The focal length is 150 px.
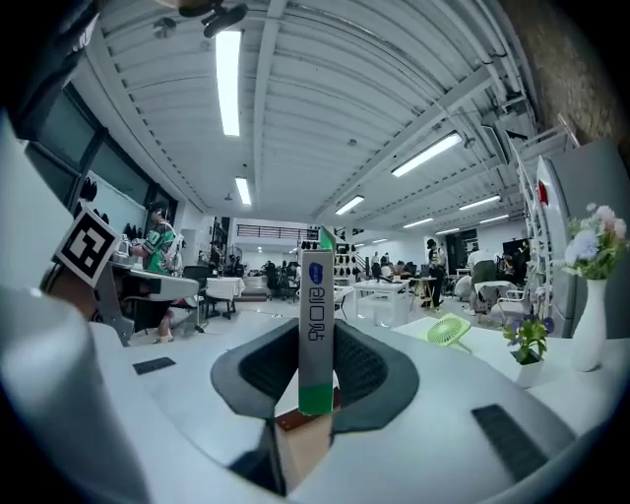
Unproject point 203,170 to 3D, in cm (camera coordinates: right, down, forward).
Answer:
(-235.0, -160.0, 245.6)

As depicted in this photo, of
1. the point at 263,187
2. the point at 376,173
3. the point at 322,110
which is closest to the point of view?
the point at 322,110

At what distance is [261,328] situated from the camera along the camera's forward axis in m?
2.021

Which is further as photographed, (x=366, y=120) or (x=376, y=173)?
(x=376, y=173)

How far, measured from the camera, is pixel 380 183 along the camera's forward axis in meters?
3.094

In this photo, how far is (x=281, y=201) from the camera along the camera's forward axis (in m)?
4.165

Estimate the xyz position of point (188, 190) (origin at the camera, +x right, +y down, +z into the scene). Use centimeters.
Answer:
(-325.5, -145.9, 297.0)

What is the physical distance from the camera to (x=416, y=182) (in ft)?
9.482

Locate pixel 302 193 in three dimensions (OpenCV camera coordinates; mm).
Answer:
(-362, -1416, 3744)

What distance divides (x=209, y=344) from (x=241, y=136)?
2.939m

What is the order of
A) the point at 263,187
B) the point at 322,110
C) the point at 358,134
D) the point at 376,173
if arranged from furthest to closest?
the point at 263,187
the point at 376,173
the point at 358,134
the point at 322,110

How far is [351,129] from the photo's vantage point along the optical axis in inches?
68.85

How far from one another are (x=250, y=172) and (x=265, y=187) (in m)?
0.640

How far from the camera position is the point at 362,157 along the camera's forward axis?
7.588 ft

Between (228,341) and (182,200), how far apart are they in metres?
3.639

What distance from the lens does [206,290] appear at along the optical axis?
2.094 metres

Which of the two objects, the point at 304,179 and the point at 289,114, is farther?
the point at 304,179

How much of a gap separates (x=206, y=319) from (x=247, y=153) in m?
3.050

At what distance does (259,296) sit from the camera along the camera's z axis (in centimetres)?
402.1

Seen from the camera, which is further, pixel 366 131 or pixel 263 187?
pixel 263 187

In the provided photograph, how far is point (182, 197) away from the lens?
9.455 feet

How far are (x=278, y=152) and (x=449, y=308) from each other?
14.901ft

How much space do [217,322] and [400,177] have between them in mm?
4573
